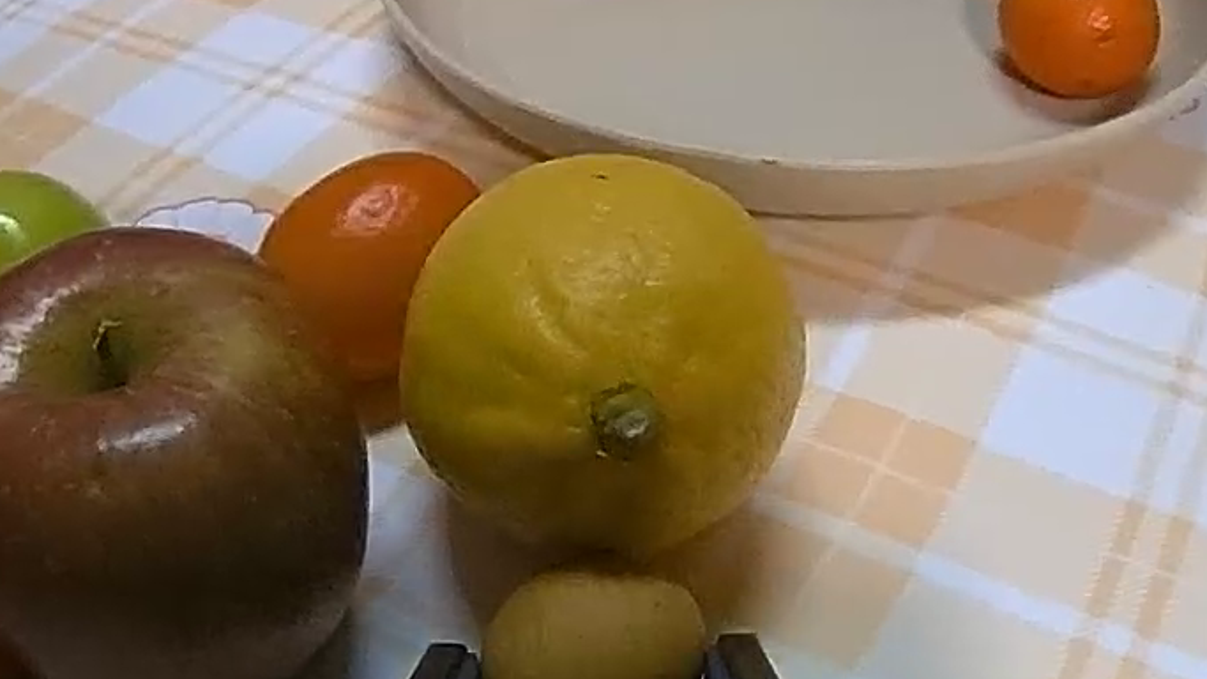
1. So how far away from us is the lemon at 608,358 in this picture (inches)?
5.3 inches
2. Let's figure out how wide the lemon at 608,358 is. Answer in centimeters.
4.5 centimeters
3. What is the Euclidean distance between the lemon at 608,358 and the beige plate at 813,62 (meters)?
0.165 meters
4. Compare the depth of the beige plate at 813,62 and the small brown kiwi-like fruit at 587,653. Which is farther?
The beige plate
